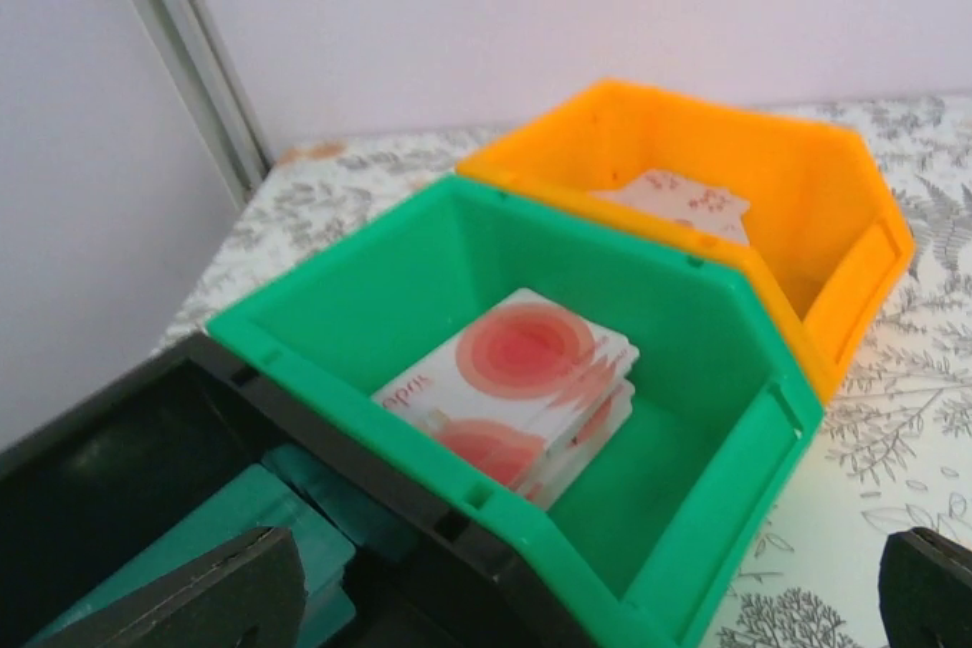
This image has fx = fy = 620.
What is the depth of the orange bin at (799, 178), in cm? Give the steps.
Real size ≈ 18.1 cm
Edge pixels: (570, 99), (885, 296)
Size in the image = √((885 - 570)² + (296 - 99)²) = 372 px
Distance from the camera = focal length · real size / size in the image = 620 · 18.1 / 372 = 30.2 cm
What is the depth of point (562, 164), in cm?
31.7
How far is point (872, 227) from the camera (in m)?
0.283
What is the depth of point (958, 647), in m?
0.076
